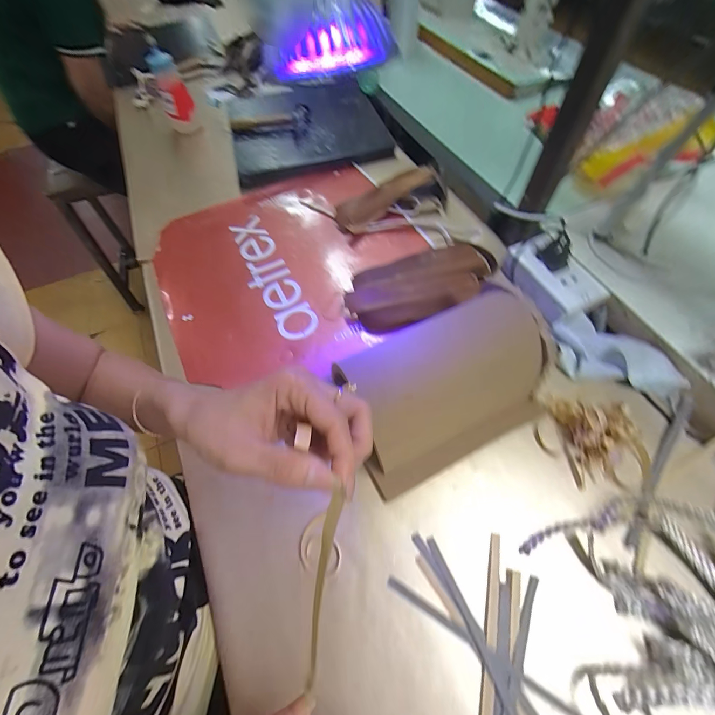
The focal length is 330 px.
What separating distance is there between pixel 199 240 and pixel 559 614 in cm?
67.7

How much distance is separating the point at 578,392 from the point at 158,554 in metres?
0.48

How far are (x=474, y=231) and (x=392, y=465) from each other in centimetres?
36.9

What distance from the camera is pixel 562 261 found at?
436 millimetres

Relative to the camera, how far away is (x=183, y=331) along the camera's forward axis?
47.3 cm

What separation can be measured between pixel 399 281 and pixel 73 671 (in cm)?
43.3

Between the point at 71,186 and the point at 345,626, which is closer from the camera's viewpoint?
the point at 345,626

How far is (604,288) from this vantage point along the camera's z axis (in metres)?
0.43

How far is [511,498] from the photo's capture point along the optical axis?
339 millimetres

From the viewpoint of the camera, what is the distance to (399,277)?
17.87 inches

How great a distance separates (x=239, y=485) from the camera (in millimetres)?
355

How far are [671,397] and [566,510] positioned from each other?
200 millimetres

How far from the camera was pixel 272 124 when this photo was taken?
2.253ft

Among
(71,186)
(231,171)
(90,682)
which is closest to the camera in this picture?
(90,682)

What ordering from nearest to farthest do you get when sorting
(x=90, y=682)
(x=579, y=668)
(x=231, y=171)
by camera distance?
1. (x=90, y=682)
2. (x=579, y=668)
3. (x=231, y=171)

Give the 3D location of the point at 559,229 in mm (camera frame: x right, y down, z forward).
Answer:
(254, -160, 420)

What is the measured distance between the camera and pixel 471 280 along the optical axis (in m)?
0.46

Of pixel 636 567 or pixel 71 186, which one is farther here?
pixel 71 186

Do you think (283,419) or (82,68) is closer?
(283,419)

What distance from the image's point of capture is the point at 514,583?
30.6 cm

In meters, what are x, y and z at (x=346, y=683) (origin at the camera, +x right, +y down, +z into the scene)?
(-0.009, 0.265, 0.272)

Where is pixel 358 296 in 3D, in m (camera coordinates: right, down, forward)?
(0.002, -0.081, 0.444)

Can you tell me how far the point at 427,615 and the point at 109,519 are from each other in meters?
0.27
